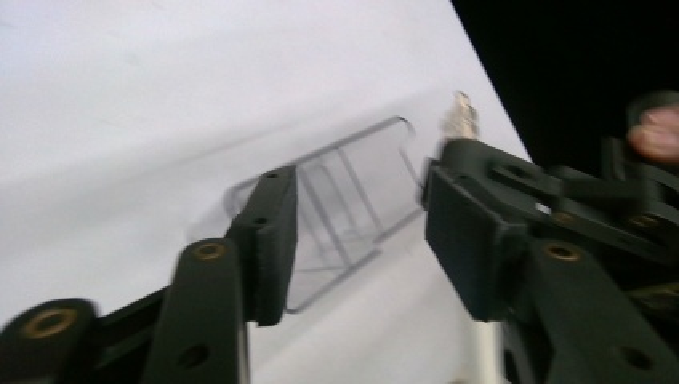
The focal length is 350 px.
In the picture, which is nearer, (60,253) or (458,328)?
(60,253)

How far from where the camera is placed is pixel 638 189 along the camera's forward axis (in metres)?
0.101

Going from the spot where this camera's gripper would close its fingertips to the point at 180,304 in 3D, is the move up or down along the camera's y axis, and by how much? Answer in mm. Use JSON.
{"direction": "down", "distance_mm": 17}

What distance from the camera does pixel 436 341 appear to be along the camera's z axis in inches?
12.91

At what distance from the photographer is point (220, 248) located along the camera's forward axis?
0.236ft

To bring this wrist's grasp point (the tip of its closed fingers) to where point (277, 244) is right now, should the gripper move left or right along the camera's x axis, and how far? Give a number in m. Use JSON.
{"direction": "left", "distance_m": 0.024}

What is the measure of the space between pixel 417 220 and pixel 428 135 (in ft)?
0.341

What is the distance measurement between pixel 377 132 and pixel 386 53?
103mm

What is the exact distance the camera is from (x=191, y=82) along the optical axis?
25.6cm

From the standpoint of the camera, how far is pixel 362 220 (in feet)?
1.024

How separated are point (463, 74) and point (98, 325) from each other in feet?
1.624

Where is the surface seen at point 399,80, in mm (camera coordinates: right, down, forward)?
(67, -125, 388)

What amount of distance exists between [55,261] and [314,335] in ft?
0.561

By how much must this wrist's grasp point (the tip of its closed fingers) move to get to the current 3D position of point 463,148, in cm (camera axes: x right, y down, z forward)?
(3.5, -1.8, 1.4)

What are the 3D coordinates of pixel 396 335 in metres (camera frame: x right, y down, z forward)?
(0.050, 0.125, 0.304)

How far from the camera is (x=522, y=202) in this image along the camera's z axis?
11.3 cm

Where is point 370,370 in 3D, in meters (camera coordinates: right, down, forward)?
(0.025, 0.145, 0.282)

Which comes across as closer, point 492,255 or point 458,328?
point 492,255

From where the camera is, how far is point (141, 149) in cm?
22.8

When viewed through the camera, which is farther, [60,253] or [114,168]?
[114,168]

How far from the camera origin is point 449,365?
0.330 meters

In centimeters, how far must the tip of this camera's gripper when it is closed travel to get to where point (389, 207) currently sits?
22.7

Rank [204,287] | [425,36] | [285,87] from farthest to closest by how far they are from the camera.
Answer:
[425,36] → [285,87] → [204,287]

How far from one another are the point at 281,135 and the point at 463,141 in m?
0.187

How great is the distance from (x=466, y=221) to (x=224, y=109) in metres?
0.227

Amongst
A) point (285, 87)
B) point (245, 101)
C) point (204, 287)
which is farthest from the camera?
point (285, 87)

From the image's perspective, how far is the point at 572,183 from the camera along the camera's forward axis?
0.116 meters
